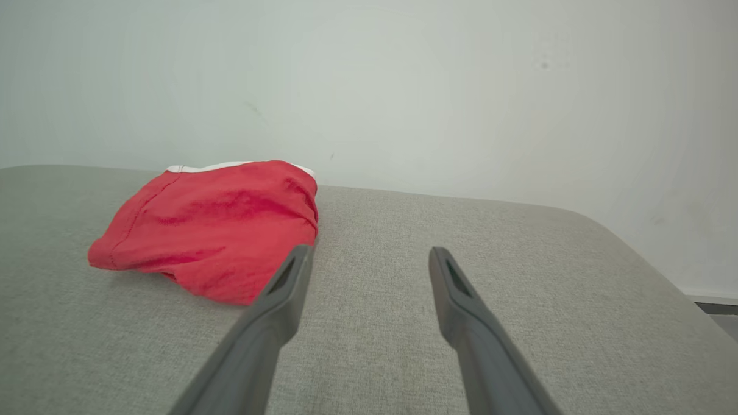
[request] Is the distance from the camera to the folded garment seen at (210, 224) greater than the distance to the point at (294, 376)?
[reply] yes
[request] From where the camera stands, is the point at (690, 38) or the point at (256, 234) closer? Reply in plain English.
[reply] The point at (256, 234), it seems.
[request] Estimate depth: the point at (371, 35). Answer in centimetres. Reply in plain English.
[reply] Close to 52.0 centimeters.
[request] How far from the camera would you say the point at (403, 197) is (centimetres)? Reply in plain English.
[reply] Roughly 42.9 centimeters from the viewpoint.
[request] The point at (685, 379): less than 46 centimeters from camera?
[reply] yes
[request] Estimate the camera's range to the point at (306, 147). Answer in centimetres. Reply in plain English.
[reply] About 62.5 centimeters.
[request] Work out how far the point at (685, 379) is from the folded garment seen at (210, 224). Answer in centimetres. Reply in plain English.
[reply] Roughly 39.7 centimeters.
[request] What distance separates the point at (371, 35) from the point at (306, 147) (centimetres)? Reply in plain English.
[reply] Around 24.4 centimeters.
